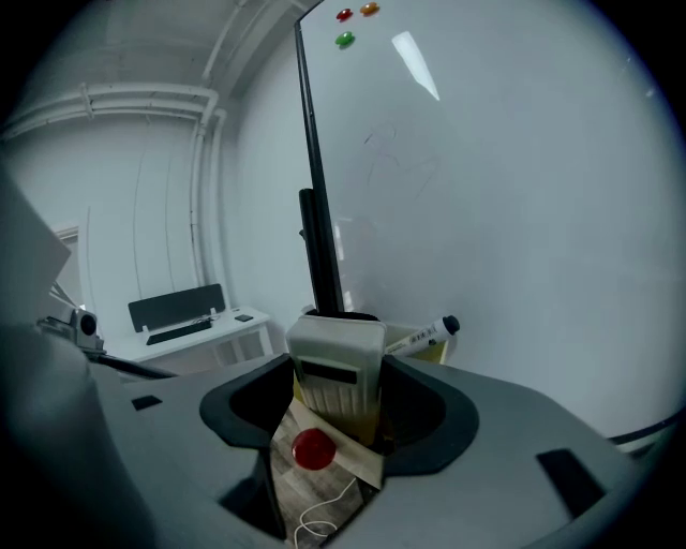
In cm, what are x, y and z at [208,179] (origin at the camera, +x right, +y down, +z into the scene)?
(-130.5, -96.0, 120.3)

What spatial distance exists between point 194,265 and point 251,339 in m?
0.873

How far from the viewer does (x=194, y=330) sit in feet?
2.687

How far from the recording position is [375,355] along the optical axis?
6.8 centimetres

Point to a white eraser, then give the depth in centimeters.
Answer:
[337, 362], 7.4 centimeters

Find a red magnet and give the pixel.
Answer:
[314, 451]

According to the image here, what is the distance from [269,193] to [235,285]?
954mm

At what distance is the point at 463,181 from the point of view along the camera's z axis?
9.0 cm

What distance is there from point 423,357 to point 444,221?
105mm

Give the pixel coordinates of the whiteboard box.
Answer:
[359,458]

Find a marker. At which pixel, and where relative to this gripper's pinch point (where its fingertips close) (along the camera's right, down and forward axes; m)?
[423, 335], offset (0.074, -0.006, 0.012)

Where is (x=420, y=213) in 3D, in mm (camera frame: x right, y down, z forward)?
(64, -50, 116)

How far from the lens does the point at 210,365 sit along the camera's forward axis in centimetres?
115.4

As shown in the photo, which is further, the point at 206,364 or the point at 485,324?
the point at 206,364

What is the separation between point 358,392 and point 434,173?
0.155m

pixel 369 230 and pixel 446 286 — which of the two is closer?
pixel 446 286

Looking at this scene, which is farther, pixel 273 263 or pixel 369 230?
pixel 273 263

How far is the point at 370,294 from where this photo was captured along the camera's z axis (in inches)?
6.38

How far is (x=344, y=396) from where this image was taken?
7.6cm

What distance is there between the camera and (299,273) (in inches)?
33.56

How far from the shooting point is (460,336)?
0.110 metres
